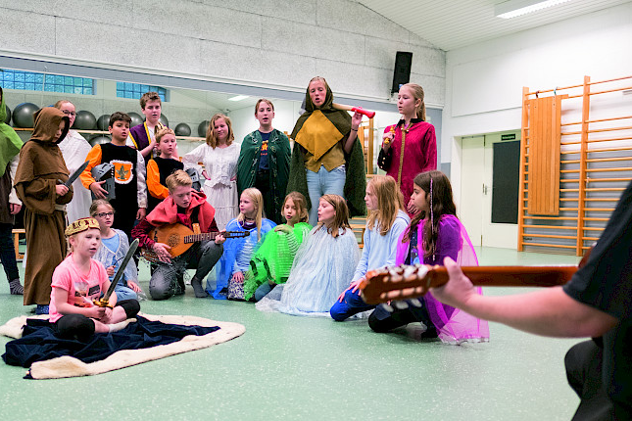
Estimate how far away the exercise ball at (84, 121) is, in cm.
923.0
